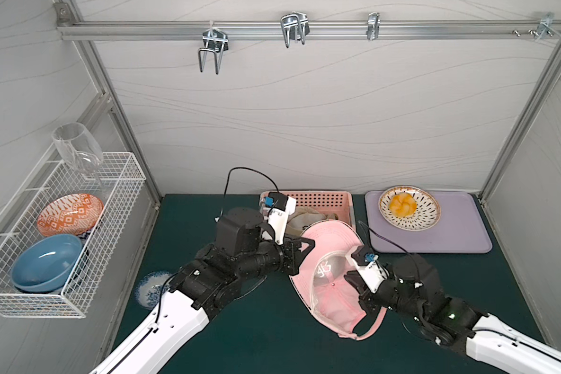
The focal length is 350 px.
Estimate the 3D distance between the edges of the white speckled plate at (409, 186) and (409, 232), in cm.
17.5
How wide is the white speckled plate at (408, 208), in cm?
20.1
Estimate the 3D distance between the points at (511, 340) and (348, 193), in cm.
70.5
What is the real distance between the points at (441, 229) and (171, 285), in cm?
89.0
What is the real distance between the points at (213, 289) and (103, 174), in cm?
43.3
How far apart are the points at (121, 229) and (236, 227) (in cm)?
35.2
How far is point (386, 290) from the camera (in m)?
0.66
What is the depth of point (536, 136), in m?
1.01
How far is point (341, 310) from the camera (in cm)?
83.4
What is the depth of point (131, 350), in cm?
43.4
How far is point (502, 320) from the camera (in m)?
0.54
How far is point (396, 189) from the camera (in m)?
1.21
